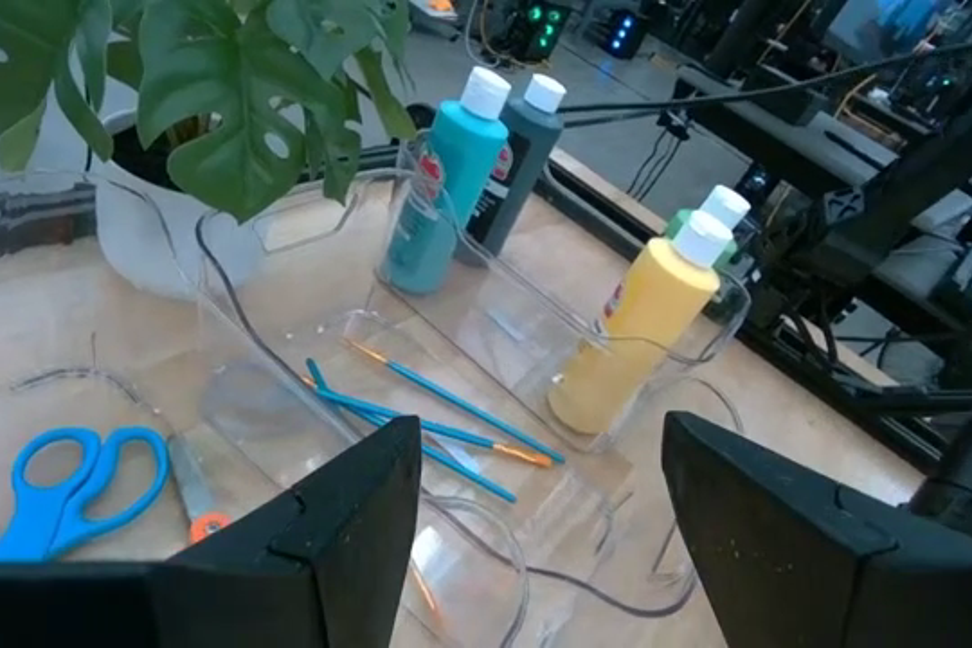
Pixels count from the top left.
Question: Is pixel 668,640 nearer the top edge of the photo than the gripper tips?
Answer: no

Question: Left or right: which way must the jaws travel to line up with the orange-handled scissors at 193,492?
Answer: left

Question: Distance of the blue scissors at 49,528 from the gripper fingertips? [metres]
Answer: 0.222 metres

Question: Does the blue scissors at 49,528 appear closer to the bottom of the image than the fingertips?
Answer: yes

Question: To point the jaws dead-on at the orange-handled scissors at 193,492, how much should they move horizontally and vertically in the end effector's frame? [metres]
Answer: left 0.145 metres; down 0.107 metres

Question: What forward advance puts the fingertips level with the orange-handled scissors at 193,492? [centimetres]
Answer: 13.0 centimetres

